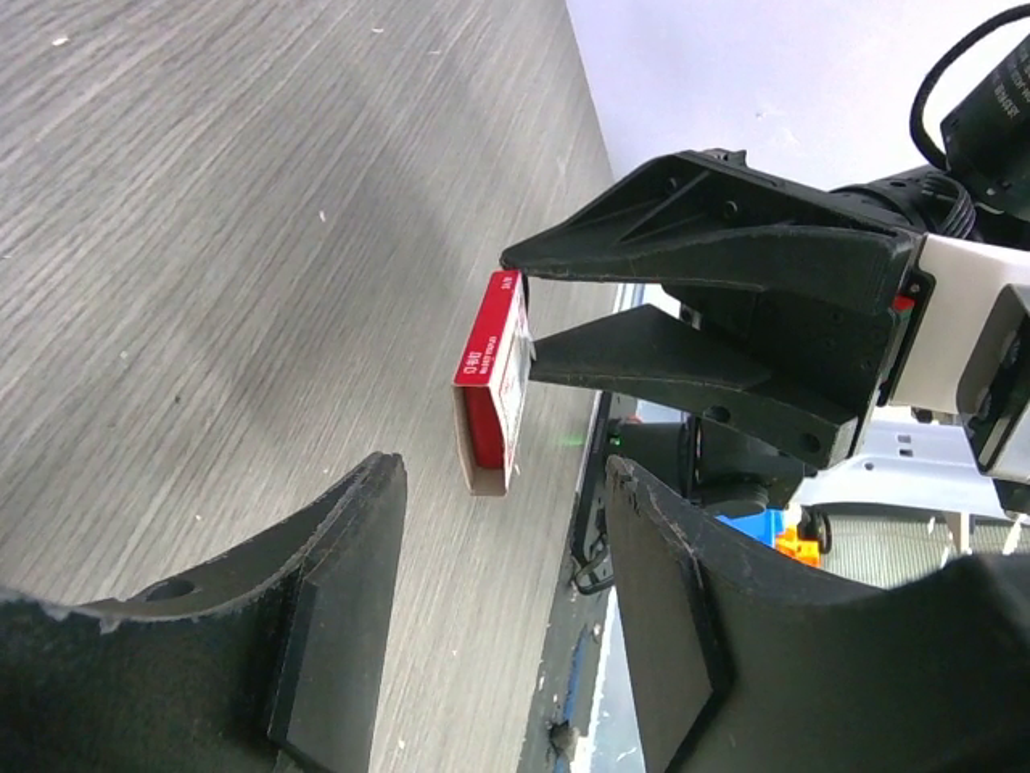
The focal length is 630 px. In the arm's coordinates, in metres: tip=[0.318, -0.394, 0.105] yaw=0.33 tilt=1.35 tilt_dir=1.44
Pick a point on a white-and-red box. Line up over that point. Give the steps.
White-and-red box: pixel (491, 377)
Spot straight below the gripper: (232, 475)
Error right in the picture ≈ 0.002 m
Error up in the picture ≈ 0.022 m
Picture right, in the arm's axes = (cos(yaw), sin(yaw)) = (cos(0.33), sin(0.33)) = (0.946, 0.324)
Picture up, in the arm's axes = (-sin(yaw), cos(yaw)) = (-0.324, 0.946)
Move = error right × picture right + error up × picture up = 0.002 × (0.946, 0.324) + 0.022 × (-0.324, 0.946) = (-0.005, 0.021) m
Goal = tip + move = (0.318, -0.394) + (-0.005, 0.021) = (0.313, -0.373) m
Distance to move = √((-0.005)² + 0.021²) = 0.022 m
Lined up before the move (within 0.02 m)? 0.022 ≥ 0.02, so no
